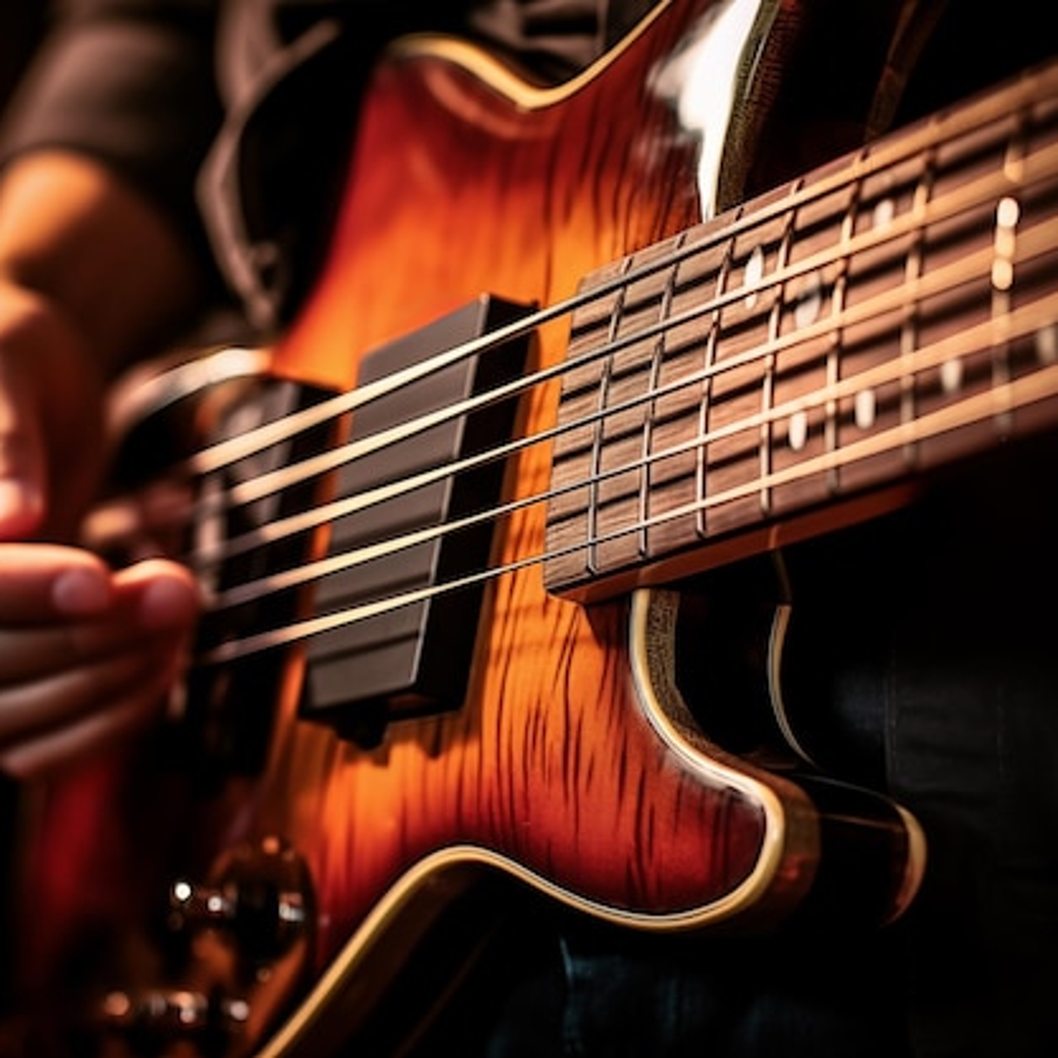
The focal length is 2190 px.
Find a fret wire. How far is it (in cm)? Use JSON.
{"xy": [711, 376], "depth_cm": 41.2}
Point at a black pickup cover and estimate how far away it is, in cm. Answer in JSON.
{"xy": [447, 617], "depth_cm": 46.7}
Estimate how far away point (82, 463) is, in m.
0.64
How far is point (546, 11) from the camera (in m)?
0.53
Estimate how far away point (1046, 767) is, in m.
0.42
